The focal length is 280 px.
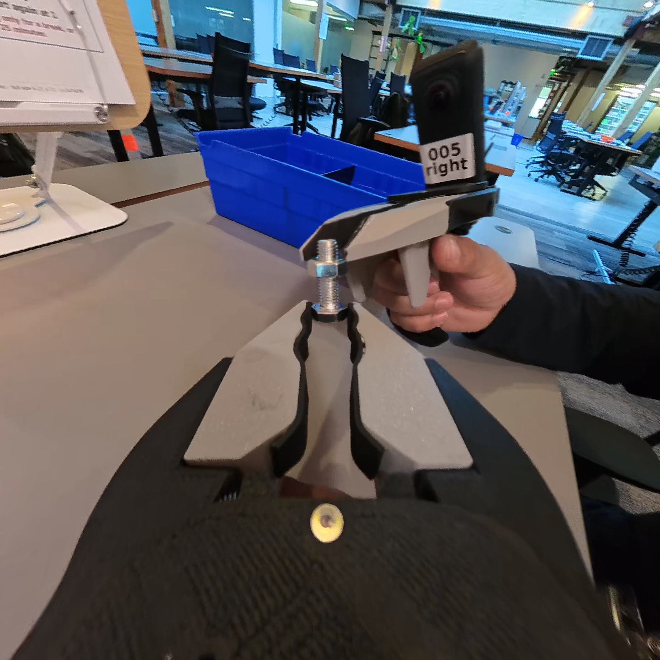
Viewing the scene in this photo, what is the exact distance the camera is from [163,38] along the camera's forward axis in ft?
14.244

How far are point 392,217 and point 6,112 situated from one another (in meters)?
0.323

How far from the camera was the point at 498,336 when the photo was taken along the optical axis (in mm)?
277

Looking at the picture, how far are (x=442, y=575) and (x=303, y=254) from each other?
12.5 cm

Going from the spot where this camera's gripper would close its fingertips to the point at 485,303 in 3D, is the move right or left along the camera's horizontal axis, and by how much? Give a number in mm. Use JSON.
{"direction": "right", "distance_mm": 135}

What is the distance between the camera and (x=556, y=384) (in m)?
0.273

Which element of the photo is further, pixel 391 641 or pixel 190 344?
pixel 190 344

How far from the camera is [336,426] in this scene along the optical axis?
0.203m

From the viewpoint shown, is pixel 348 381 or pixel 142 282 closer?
pixel 348 381

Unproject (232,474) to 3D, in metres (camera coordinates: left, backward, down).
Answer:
(0.022, -0.062, 0.032)

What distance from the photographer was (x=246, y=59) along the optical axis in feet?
7.843

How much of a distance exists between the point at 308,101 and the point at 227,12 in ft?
9.485

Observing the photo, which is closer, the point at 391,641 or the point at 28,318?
the point at 391,641

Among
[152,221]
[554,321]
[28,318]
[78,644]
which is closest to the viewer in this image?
[78,644]

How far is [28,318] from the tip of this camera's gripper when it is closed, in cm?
26.1

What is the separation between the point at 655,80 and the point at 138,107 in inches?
320.02

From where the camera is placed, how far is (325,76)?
4043mm

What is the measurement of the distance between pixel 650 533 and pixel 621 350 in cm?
17.6

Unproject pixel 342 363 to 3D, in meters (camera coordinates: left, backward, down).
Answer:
(-0.011, -0.248, 0.030)

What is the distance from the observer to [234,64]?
2335mm

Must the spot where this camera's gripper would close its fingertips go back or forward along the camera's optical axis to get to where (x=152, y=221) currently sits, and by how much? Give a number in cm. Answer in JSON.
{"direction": "forward", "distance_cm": 22.6}

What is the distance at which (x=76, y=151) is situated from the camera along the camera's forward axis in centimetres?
262.5

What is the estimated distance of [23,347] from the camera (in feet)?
0.687

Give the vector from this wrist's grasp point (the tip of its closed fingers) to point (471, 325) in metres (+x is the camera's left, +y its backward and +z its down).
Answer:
(-0.133, -0.109, 0.010)

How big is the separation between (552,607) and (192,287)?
12.57 inches

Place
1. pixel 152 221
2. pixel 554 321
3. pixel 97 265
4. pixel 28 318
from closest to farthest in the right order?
pixel 28 318, pixel 554 321, pixel 97 265, pixel 152 221

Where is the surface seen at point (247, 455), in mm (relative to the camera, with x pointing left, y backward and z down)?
(19, -65, 29)
